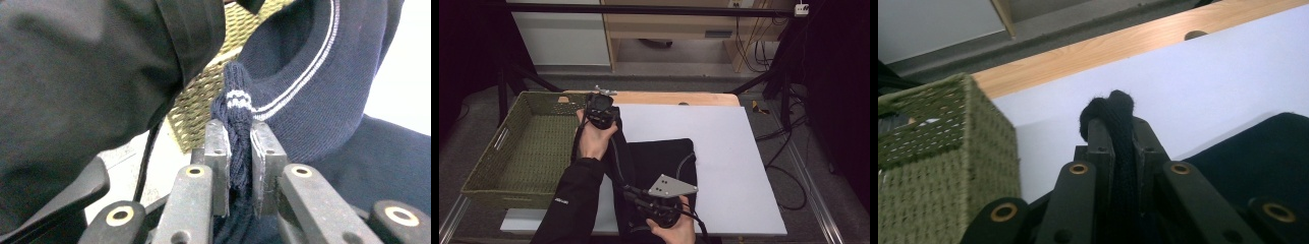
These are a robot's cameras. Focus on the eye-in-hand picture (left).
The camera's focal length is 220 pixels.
Of the surface at x=404, y=179 and the hem at x=234, y=126, the one sitting further away is the surface at x=404, y=179.
The depth of the surface at x=407, y=86 is 354 mm.
Along the camera's viewing axis, the surface at x=177, y=169 is 313 mm out.
